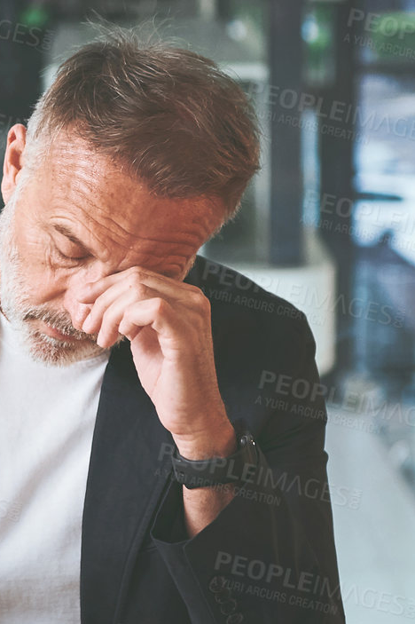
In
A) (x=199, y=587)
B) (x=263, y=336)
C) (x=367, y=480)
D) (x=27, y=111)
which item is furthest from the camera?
(x=367, y=480)

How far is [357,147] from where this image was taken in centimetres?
371

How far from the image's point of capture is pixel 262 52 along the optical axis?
11.3 feet

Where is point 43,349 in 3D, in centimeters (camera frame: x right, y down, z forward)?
(-19, 4, 148)

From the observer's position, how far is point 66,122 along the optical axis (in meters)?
1.40

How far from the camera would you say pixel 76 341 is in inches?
57.4

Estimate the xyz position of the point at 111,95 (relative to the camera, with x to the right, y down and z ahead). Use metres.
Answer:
(-0.11, -0.23, 1.40)

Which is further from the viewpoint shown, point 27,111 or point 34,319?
point 27,111

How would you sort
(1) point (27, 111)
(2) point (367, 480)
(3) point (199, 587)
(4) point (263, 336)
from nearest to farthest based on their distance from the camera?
1. (3) point (199, 587)
2. (4) point (263, 336)
3. (1) point (27, 111)
4. (2) point (367, 480)

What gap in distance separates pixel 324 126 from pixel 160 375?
2381 mm

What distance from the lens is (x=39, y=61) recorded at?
3.20 meters

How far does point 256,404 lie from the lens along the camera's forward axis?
58.2 inches

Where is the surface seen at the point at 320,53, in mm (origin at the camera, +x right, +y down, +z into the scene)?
(311, -717, 3655)

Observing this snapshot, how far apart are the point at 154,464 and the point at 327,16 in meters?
2.46

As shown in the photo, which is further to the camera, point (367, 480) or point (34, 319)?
point (367, 480)

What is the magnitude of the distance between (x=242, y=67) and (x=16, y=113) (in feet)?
2.02

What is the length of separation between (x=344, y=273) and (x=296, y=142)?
48cm

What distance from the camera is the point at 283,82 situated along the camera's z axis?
3.47m

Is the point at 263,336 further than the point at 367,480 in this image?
No

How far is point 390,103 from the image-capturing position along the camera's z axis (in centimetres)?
380

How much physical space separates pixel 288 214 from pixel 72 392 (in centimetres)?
204

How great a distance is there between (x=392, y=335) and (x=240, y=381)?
7.55ft

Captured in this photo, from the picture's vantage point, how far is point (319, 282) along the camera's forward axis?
3607mm
